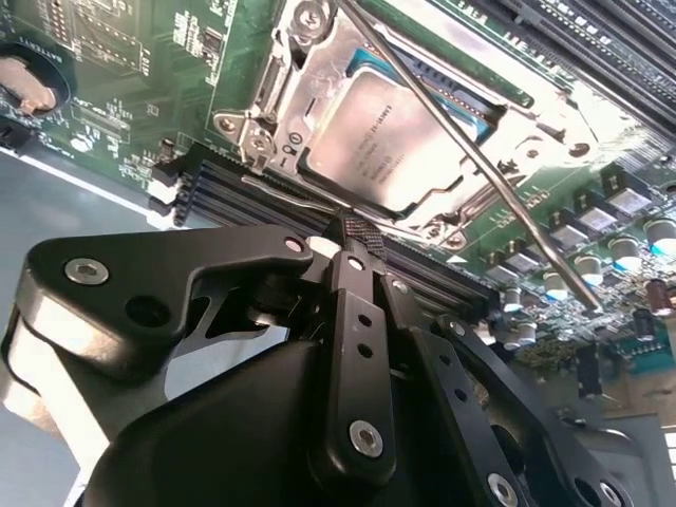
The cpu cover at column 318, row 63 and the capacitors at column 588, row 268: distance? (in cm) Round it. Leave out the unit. 12
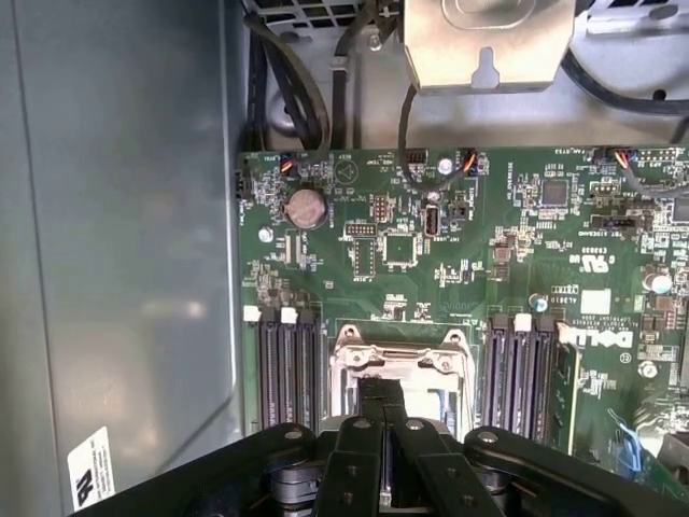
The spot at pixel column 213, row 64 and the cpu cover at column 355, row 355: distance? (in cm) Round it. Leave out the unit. 16
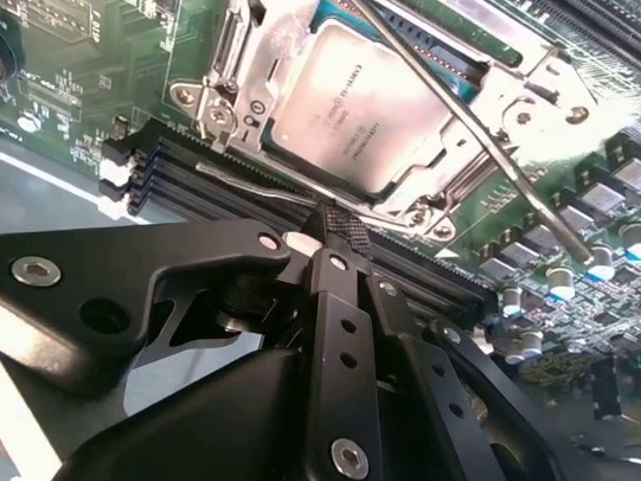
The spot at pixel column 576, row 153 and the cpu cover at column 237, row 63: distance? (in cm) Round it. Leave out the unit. 9
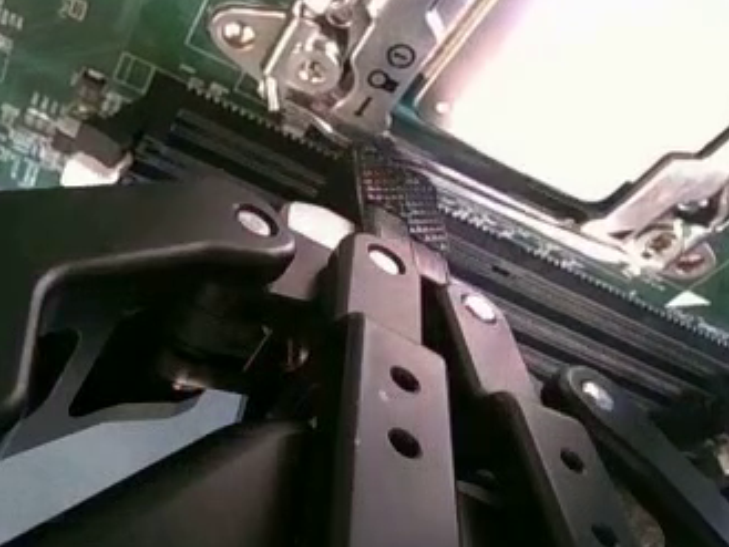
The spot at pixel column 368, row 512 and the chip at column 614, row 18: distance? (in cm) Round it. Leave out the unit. 8
